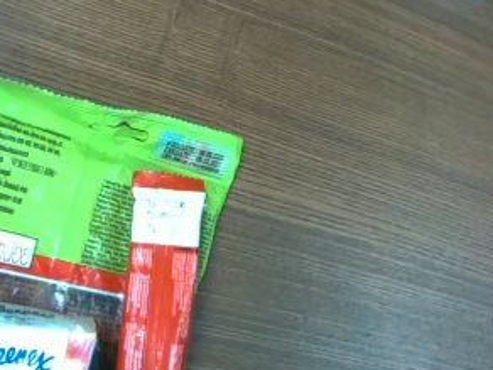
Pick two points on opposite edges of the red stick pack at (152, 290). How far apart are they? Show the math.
True span ≈ 2.8 cm
Edges: (127, 288), (192, 294)
Span in pixels = √((192 - 127)² + (294 - 288)²) = 65 px
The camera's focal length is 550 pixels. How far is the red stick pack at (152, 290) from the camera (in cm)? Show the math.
Depth = focal length × true span / span in pixels = 550 × 2.8 / 65 = 23.7 cm
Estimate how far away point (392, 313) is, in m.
0.313
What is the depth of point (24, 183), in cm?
23.0
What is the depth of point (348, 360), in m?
0.298
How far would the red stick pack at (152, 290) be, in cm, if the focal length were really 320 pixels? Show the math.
Depth = focal length × true span / span in pixels = 320 × 2.8 / 65 = 13.8 cm
